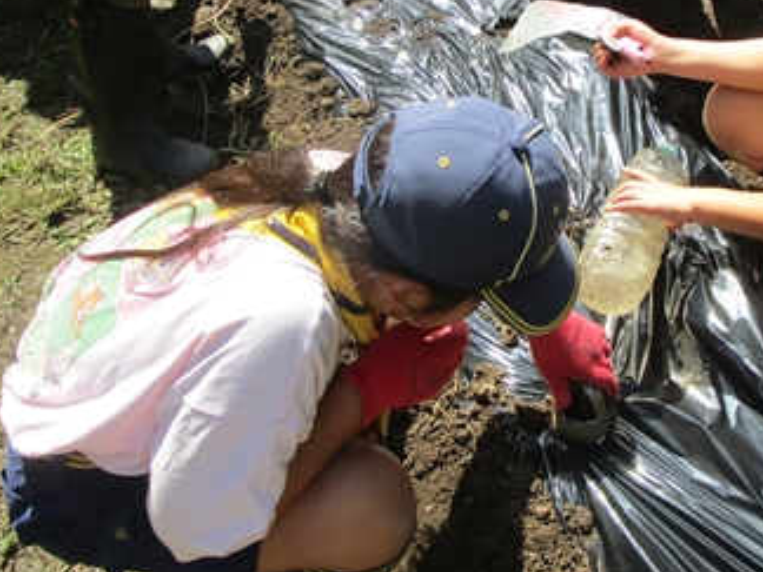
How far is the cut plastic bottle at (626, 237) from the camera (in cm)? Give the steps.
Endpoints: (661, 141), (603, 316)
Real size ~ 41.8 cm
Size in pixels = sqrt((661 - 603)**2 + (316 - 141)**2) = 184 px
Focal length ~ 1000 px
Depth = focal length * real size / size in pixels = 1000 * 41.8 / 184 = 227.2 cm
